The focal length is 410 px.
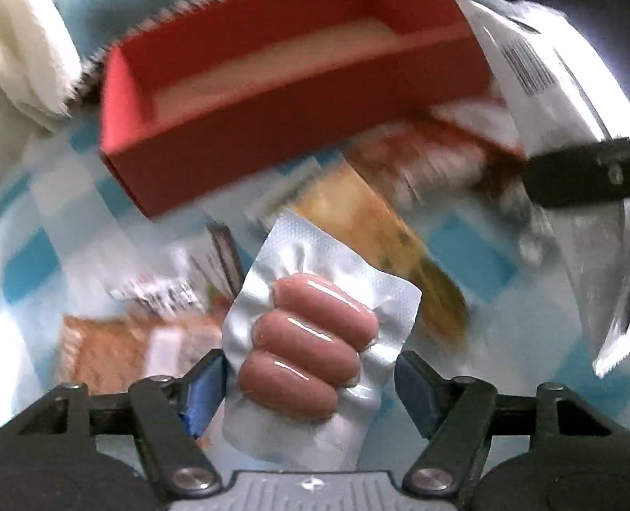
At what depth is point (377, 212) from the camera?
21.8 centimetres

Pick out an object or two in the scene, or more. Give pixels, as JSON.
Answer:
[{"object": "red box", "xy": [287, 71]}]

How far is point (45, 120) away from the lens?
1.106 ft

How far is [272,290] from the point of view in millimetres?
146

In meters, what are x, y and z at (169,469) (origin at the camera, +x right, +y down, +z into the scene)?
(-0.025, 0.037, 0.060)

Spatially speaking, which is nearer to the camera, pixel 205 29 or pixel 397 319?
pixel 397 319

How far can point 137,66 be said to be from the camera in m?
0.343

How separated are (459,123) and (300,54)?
185mm

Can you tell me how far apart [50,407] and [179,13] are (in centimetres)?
37.6

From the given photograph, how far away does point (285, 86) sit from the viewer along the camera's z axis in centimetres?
23.7

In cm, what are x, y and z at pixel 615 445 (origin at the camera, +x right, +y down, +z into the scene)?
(5.9, 3.7, 5.6)

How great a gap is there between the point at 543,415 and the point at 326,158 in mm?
242

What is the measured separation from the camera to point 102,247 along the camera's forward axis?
27.2 cm

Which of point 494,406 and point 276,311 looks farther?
point 276,311

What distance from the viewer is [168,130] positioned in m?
0.230

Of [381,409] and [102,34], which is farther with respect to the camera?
[102,34]

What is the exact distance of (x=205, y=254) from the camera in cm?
23.5

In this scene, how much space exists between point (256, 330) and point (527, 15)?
15.7 centimetres
